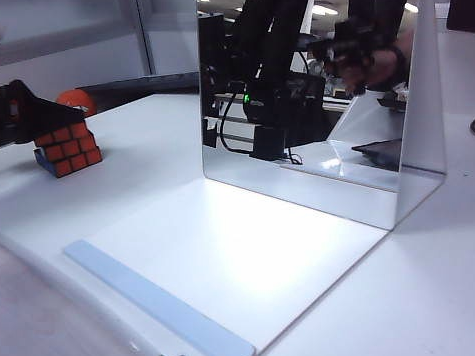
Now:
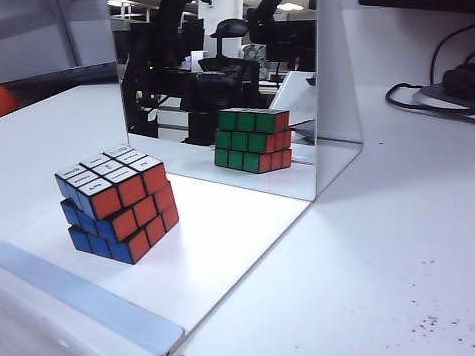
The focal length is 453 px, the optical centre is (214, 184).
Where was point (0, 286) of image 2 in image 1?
[78, 283]
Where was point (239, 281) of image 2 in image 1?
[311, 305]
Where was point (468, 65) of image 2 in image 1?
out of view
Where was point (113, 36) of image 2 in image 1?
[199, 51]
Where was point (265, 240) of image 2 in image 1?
[339, 266]
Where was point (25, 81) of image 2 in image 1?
[103, 86]
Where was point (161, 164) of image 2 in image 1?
moved
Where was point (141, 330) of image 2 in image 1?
[212, 343]
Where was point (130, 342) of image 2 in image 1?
[201, 354]
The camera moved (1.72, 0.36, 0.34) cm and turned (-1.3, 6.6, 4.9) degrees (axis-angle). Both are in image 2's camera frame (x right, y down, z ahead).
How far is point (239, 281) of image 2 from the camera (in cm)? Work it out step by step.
In image 1: (311, 305)
Lens distortion: small
Without the rotation = (311, 305) rotated by (1.3, -6.6, -4.9) degrees = (266, 286)
Disparity in x = 266 − 239 = 27 px
Pixels from centre = 266 − 214 = 52 px
Depth = (focal length × move right − pixels from centre × move ahead) / disparity = (453 × 1.72 − 52 × 0.34) / 27 = (779.16 − 17.68) / 27 = 761.48 / 27 = 28.2 cm
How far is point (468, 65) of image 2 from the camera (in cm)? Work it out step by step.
In image 1: out of view, so can't triangulate
Depth by eye ≈ 45.3 cm
